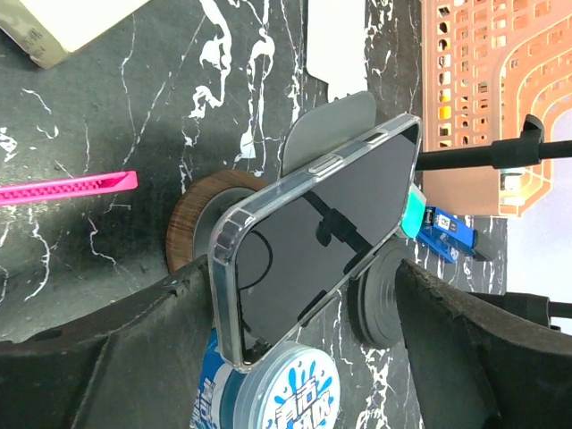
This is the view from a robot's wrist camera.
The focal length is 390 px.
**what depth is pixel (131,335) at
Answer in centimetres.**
Depth: 8 cm.

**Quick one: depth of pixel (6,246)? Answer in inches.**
I'd estimate 7 in.

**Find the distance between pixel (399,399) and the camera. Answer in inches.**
It's 16 in away.

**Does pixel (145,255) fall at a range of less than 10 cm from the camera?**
no

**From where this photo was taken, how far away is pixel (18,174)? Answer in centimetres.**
Looks like 17 cm.

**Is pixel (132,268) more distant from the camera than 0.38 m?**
no

